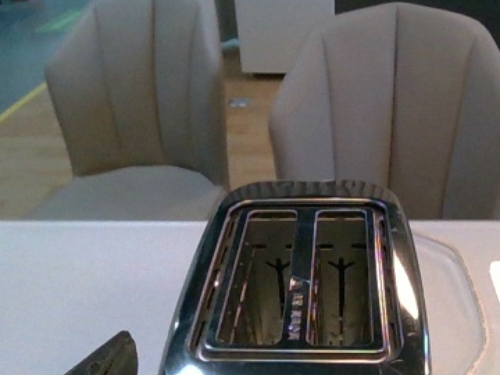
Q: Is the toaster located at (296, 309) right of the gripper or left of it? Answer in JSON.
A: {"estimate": "left"}
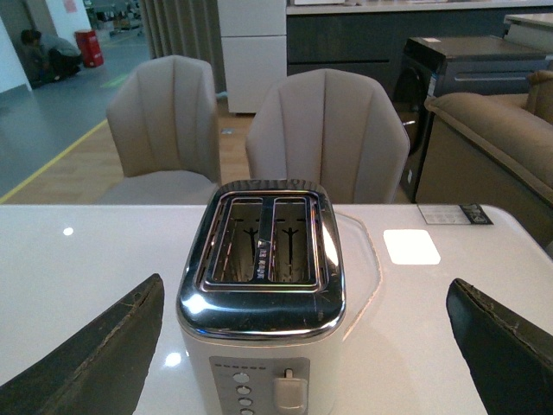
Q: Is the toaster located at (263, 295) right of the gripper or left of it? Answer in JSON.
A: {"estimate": "left"}
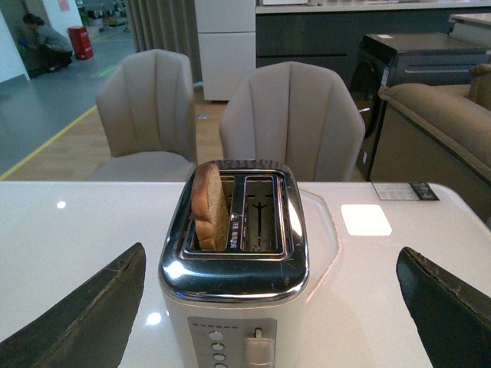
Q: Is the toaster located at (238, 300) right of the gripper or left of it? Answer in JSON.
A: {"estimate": "left"}
